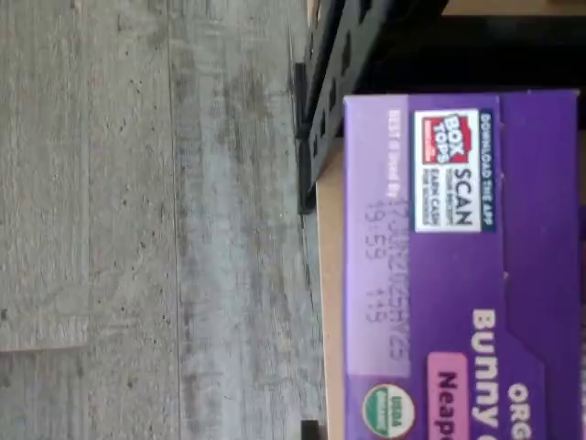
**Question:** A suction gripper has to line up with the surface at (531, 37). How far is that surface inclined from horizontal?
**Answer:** ~24°

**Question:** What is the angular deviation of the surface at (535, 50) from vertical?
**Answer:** ~35°

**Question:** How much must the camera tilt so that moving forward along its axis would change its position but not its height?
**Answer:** ~79°

